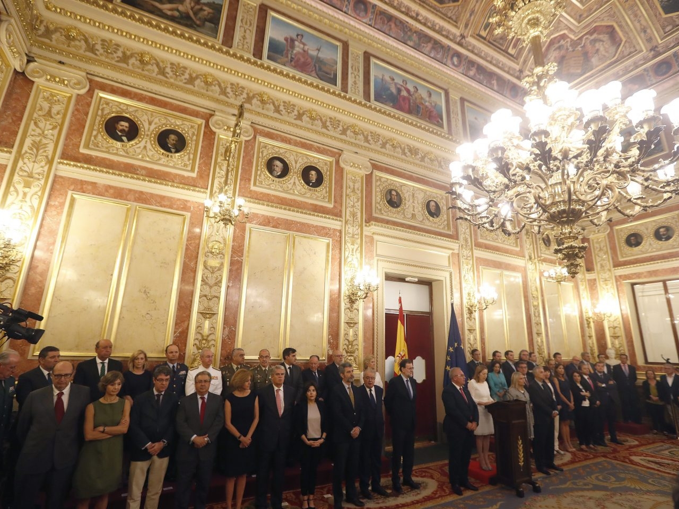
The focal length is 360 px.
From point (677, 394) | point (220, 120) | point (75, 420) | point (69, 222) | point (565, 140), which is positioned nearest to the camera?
point (75, 420)

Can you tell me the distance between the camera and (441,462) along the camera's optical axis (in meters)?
5.73

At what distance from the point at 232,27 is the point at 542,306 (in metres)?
9.47

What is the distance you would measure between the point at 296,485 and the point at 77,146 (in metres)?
5.59

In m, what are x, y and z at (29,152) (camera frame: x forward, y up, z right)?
(4.81, 1.36, -4.13)

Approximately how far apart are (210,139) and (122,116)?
1.30 m

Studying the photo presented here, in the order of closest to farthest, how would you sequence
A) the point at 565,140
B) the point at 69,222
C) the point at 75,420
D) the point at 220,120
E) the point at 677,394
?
1. the point at 75,420
2. the point at 565,140
3. the point at 69,222
4. the point at 220,120
5. the point at 677,394

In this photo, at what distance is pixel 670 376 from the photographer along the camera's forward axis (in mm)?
7688

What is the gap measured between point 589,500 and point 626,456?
268 centimetres

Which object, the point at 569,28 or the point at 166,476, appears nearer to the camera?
the point at 166,476

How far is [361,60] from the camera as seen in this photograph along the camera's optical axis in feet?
25.4

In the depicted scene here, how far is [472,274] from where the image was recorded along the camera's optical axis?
321 inches

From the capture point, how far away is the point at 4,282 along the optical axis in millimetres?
4379

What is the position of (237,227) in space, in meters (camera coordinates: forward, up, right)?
(5.94, 0.44, -1.69)

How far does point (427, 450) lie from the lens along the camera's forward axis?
6.42 m

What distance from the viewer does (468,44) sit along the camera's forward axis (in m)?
8.15

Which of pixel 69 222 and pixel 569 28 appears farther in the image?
pixel 569 28

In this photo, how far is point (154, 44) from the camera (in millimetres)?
5854

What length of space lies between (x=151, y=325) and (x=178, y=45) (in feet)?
15.0

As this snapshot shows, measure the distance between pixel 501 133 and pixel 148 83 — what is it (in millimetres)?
5432

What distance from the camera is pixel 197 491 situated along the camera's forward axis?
3582 mm

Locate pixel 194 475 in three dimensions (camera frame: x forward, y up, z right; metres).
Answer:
(3.64, -2.25, -1.47)
